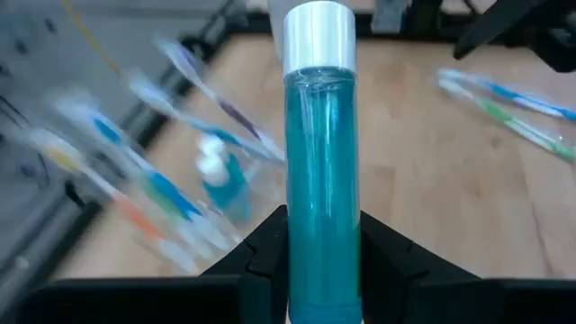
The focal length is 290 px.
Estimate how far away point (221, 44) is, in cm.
57.3
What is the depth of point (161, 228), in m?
0.26
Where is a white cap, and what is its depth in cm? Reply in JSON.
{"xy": [320, 38], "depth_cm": 7.9}
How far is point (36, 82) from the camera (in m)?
2.25
